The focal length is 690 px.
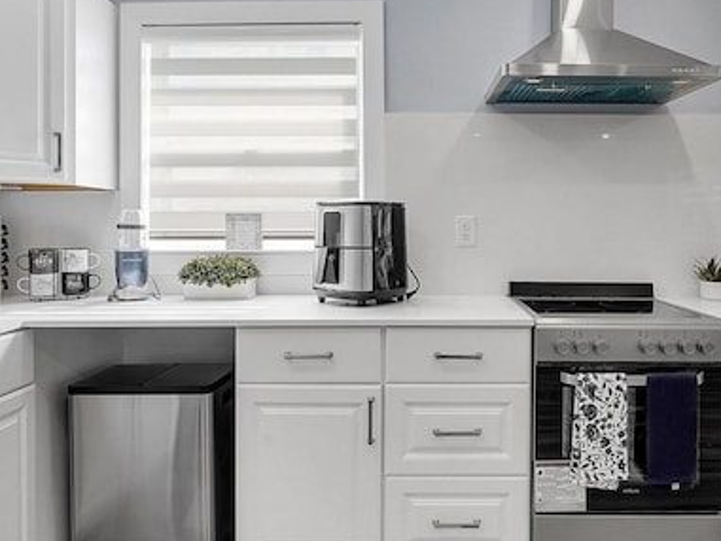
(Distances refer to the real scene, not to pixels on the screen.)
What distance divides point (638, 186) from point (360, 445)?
1.47 m

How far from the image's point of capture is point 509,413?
2.10 meters

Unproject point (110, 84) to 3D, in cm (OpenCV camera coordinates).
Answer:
(-95, -72, 271)

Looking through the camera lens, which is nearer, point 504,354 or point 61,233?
point 504,354

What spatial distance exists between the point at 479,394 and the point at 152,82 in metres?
1.78

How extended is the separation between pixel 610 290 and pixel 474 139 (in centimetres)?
79

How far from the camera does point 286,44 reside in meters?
2.75

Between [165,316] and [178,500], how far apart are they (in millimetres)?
591

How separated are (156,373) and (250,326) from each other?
1.92 ft

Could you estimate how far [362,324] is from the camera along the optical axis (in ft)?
6.95

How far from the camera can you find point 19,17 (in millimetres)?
2299

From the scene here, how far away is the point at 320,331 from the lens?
7.06 ft

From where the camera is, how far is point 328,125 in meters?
2.78

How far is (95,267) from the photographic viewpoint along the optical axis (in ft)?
9.25

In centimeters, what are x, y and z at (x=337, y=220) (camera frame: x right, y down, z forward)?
(-7, -17, 239)

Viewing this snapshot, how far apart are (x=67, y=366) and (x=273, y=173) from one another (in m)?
1.01

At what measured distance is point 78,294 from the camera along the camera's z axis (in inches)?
107

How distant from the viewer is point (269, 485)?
219cm

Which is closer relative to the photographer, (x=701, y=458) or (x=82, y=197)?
(x=701, y=458)

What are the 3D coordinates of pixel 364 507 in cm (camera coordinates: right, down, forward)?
(2, 72, 217)

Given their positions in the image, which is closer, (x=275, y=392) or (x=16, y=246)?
(x=275, y=392)
